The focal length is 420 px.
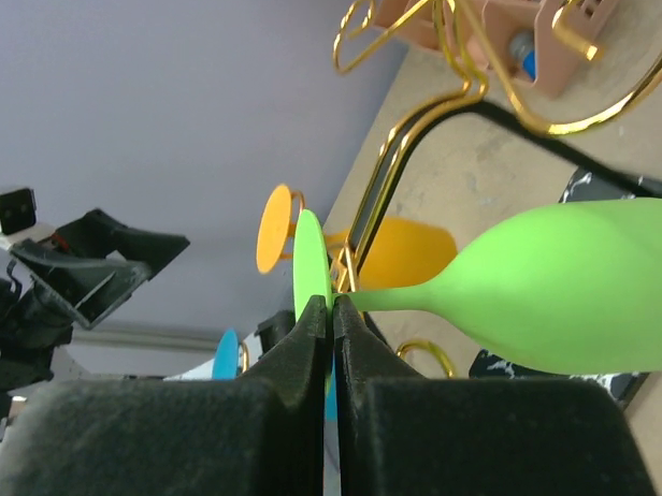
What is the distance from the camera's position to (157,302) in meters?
0.87

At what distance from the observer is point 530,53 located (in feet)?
1.56

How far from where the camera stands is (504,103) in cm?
53.1

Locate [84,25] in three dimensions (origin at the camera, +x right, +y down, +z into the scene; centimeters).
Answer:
(-34.6, -31.3, 59.3)

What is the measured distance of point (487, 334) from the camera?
0.567 ft

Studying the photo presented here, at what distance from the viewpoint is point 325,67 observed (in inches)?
28.91

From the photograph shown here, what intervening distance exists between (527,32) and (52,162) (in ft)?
2.31

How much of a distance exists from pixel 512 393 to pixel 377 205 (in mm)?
211

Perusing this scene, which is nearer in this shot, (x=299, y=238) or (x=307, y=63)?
(x=299, y=238)

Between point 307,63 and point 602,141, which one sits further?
point 307,63

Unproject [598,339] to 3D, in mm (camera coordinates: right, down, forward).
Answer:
(101, 35, 157)

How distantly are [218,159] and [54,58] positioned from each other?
27.2 centimetres

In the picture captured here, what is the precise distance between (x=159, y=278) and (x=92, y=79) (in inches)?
14.84

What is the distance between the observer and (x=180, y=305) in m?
0.89

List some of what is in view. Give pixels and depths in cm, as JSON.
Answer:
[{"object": "green bowl", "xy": [574, 288], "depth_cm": 15.7}]

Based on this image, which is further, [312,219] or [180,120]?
[180,120]

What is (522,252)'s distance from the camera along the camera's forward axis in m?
0.17

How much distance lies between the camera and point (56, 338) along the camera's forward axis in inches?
18.74
